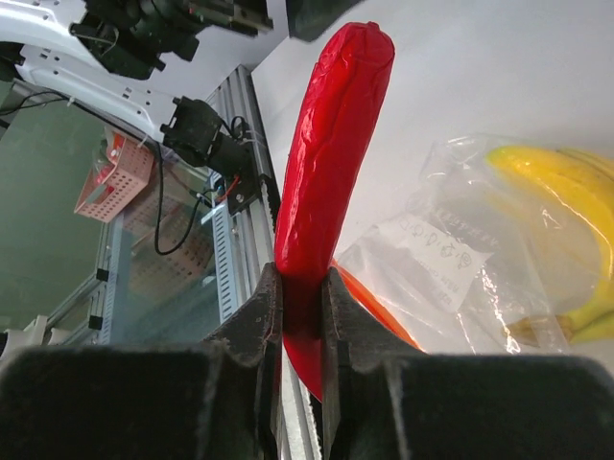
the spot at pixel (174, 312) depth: 639 mm
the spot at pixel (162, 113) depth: 543 mm
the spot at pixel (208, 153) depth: 590 mm
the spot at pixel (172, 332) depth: 618 mm
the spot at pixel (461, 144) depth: 396 mm
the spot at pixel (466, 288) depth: 255 mm
